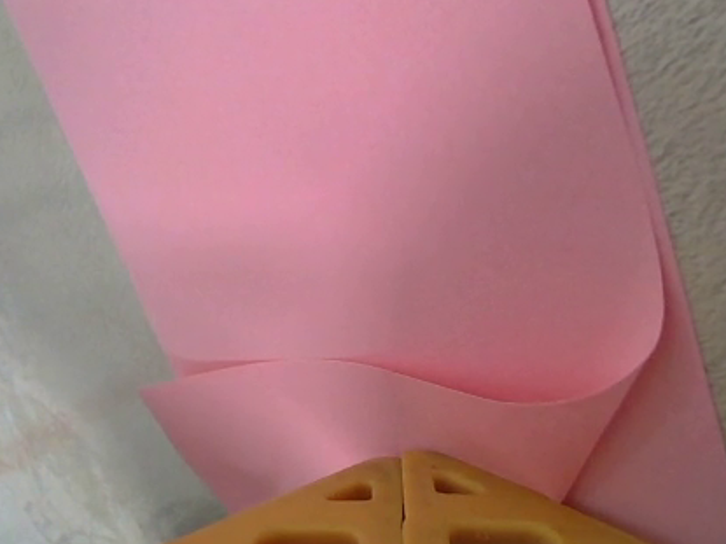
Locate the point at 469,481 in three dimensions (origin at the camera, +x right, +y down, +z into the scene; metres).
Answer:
(0.013, 0.025, 0.082)

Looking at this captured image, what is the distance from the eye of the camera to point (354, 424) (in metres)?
0.096

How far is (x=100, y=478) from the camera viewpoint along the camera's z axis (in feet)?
0.677

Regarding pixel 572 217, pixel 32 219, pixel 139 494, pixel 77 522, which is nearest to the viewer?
pixel 572 217

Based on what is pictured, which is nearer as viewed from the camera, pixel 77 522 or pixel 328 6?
pixel 328 6

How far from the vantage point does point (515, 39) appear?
57 millimetres

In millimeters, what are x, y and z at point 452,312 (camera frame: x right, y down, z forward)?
(10, 4, 74)

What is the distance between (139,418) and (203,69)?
0.100 metres

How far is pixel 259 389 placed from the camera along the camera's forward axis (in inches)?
4.34

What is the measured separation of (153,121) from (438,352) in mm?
54

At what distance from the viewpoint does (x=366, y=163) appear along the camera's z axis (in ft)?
0.243

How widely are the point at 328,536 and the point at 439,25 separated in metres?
0.052

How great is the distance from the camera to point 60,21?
0.108 m

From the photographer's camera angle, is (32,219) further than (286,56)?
Yes

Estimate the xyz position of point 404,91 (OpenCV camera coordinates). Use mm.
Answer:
(4, -18, 67)

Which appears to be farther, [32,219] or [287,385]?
[32,219]

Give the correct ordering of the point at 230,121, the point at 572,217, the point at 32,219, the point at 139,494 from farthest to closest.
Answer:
1. the point at 139,494
2. the point at 32,219
3. the point at 230,121
4. the point at 572,217

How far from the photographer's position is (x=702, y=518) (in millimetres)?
64

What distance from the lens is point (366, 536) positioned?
0.234ft

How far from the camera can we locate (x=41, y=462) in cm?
25.2

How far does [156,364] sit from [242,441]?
31 millimetres
